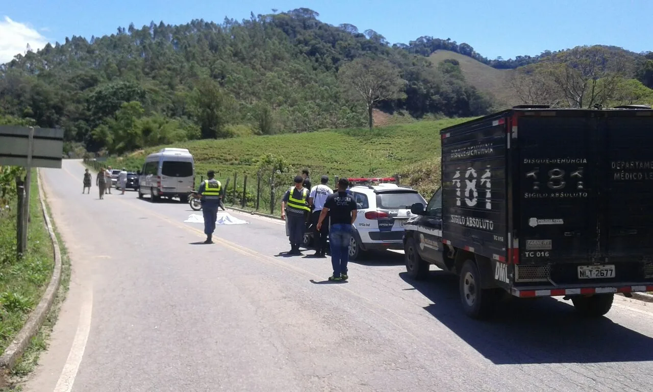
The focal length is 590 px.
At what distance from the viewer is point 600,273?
677 centimetres

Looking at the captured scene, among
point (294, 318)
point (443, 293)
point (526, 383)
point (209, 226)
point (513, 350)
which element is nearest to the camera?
point (526, 383)

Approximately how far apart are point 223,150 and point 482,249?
68.7m

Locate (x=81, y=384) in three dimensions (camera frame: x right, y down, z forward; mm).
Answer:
(-2234, 1714, 5410)

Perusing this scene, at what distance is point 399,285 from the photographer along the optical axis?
386 inches

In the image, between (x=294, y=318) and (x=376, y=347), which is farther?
(x=294, y=318)

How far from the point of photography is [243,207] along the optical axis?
28844 mm

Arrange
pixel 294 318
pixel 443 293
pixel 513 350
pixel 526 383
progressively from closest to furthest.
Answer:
1. pixel 526 383
2. pixel 513 350
3. pixel 294 318
4. pixel 443 293

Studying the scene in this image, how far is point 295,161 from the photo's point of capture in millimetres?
62250

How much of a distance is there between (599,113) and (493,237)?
1.82 m

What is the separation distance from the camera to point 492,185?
23.0 ft

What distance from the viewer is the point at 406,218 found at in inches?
462

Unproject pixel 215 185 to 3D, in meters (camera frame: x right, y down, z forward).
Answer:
(-2.83, -0.27, 15.14)

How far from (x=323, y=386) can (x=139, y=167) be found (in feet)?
223

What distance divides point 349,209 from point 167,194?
76.8 ft

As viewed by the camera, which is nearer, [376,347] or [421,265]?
[376,347]

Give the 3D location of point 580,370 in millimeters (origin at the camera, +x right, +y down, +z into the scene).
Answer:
(2410, 1656, 5625)

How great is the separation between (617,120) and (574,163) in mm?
718

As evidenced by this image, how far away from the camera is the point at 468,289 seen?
7.84m

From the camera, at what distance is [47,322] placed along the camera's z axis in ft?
24.6

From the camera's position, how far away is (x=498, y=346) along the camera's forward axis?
6.46 m

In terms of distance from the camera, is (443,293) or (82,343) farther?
(443,293)

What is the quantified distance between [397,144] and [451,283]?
68972 mm
